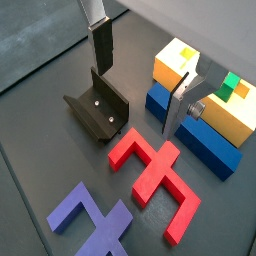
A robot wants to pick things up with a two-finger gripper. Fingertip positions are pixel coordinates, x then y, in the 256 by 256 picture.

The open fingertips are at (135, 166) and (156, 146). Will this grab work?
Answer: Yes

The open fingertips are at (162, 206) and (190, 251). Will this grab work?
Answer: Yes

